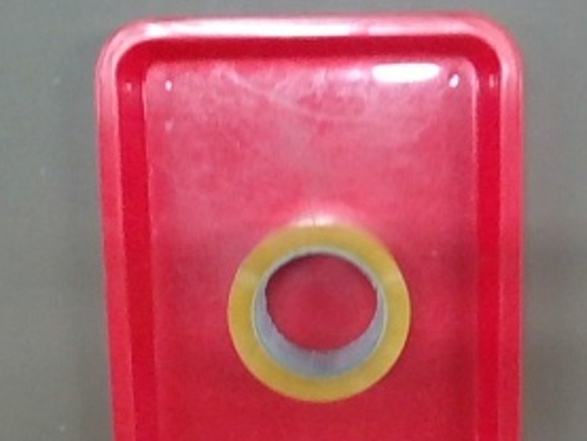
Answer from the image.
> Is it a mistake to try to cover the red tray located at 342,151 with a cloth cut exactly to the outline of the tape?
yes
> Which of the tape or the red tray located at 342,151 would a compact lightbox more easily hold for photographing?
the tape
